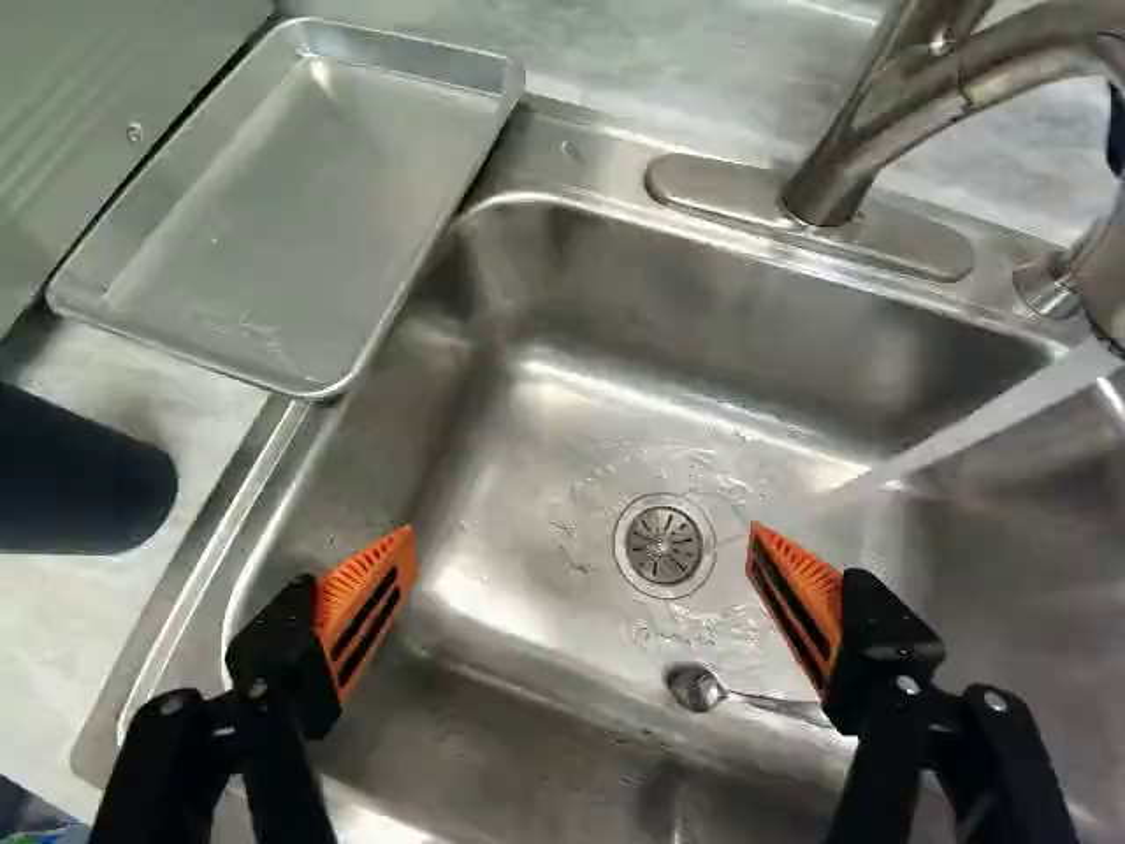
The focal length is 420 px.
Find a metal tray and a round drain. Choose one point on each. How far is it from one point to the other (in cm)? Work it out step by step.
Metal tray: pixel (259, 254), depth: about 30.7 cm
Round drain: pixel (661, 537), depth: about 47.0 cm
Gap in the image plane: about 41.2 cm
Depth gap = 47.0 - 30.7 = 16.3 cm
Total distance = sqrt(gap in the image plane^2 + depth gap^2) = sqrt(41.2^2 + 16.3^2) = 44.3 cm
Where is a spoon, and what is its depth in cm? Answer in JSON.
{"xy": [693, 684], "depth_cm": 42.7}
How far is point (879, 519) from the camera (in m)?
0.458
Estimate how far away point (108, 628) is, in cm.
23.7
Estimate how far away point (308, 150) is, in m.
0.342
